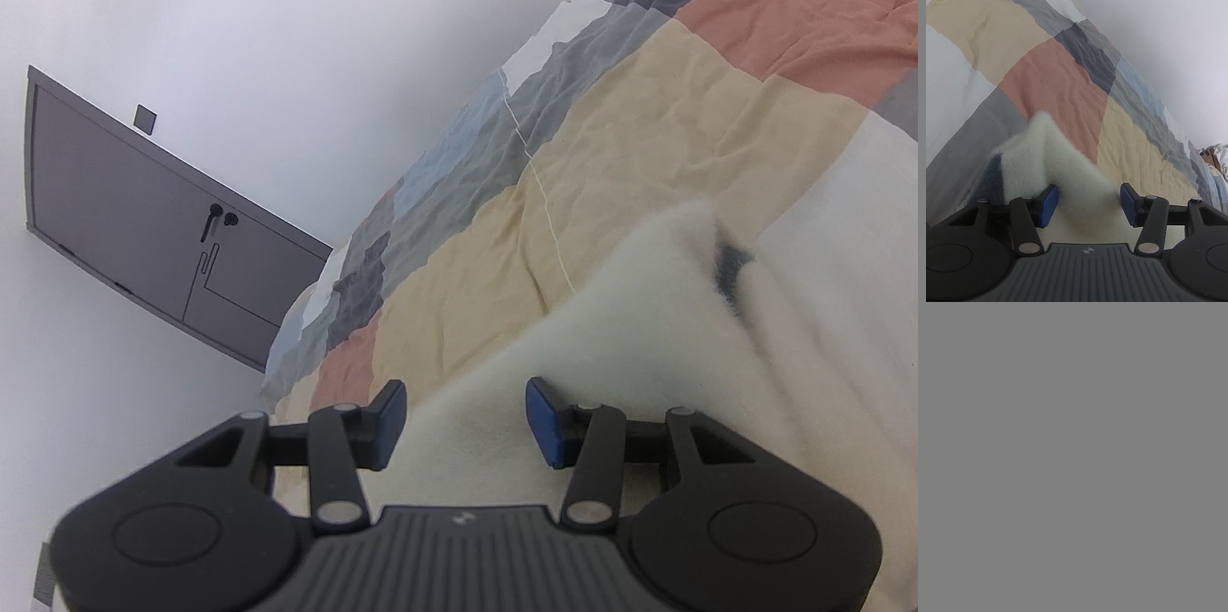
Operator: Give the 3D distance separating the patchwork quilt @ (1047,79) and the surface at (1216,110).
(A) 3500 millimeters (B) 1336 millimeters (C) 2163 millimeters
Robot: B
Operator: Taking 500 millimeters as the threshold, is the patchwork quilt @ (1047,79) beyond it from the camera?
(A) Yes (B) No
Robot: B
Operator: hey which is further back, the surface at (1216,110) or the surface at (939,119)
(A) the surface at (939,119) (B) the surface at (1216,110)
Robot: B
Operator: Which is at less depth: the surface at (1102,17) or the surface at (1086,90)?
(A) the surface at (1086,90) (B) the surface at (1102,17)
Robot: A
